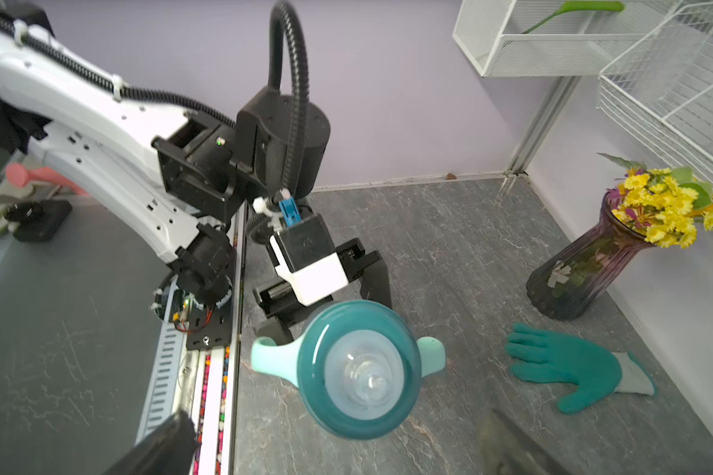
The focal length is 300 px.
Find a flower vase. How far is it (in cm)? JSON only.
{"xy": [564, 285], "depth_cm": 50.9}
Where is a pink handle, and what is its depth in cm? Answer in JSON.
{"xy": [20, 176], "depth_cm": 56.5}
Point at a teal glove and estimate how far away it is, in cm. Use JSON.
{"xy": [561, 358], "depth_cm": 49.6}
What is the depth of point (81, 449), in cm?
42.2
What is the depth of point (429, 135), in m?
0.719
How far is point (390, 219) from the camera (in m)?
0.685
